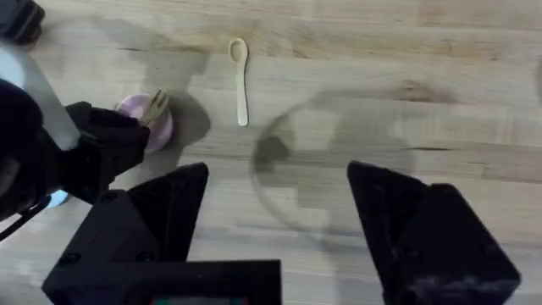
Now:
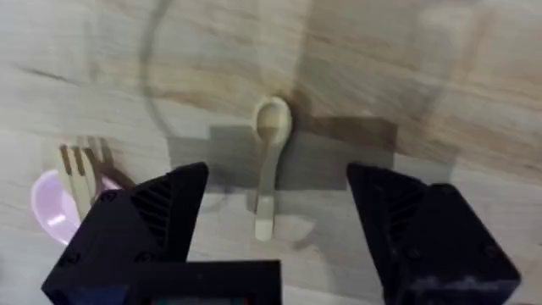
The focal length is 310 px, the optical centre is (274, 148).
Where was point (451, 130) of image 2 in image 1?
[325, 40]
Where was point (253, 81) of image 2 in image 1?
[226, 34]
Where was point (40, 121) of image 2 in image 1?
[124, 75]
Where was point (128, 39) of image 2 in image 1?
[169, 25]
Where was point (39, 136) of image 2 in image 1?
[122, 84]
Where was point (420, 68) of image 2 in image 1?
[300, 13]
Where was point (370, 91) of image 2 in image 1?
[281, 28]
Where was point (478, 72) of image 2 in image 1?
[326, 10]
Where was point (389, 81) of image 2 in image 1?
[288, 22]
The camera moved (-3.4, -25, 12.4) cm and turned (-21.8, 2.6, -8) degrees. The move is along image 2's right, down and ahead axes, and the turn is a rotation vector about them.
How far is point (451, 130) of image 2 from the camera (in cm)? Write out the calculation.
Same point in image 1: (325, 40)
Lens distortion: small
With the camera's turn undone = (325, 40) rotated by (21.8, -2.6, 8) degrees = (349, -109)
Parallax in y = -109 - 130 = -239 px
Pixels from centre = -109 - 148 = -257 px
Depth = (focal length * move down - pixels from centre * move ahead) / parallax = (310 * (-25) - (-257) * 12.4) / (-239) = (-7750 - (-3186.8)) / (-239) = -4563.2 / (-239) = 19.1 cm
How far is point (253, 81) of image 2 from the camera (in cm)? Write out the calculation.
Same point in image 1: (226, 34)
Lens distortion: small
With the camera's turn undone = (226, 34) rotated by (21.8, -2.6, 8) degrees = (227, -142)
Parallax in y = -142 - 81 = -223 px
Pixels from centre = -142 - 148 = -290 px
Depth = (focal length * move down - pixels from centre * move ahead) / parallax = (310 * (-25) - (-290) * 12.4) / (-223) = (-7750 - (-3596)) / (-223) = -4154 / (-223) = 18.6 cm
